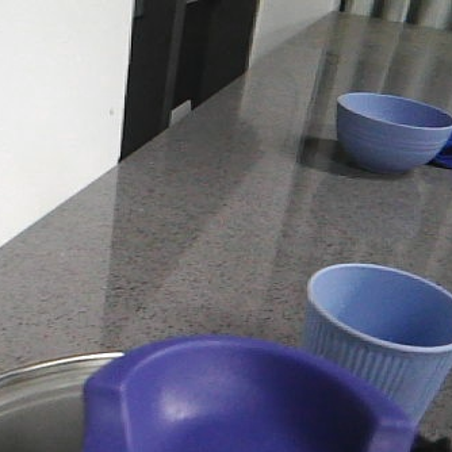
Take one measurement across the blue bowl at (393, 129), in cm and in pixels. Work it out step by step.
Physical span ≈ 13.6 cm
Edges: (335, 128), (447, 142)
Apparent span = √((447 − 335)² + (142 − 128)²) = 113 px
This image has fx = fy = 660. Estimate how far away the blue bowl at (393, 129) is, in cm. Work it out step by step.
Distance from the camera = focal length × physical span / apparent span = 660 × 13.6 / 113 = 79.4 cm
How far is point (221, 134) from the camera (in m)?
0.919
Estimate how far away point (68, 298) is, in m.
0.501
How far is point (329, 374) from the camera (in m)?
0.118
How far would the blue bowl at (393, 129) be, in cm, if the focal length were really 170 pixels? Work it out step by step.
Distance from the camera = focal length × physical span / apparent span = 170 × 13.6 / 113 = 20.5 cm
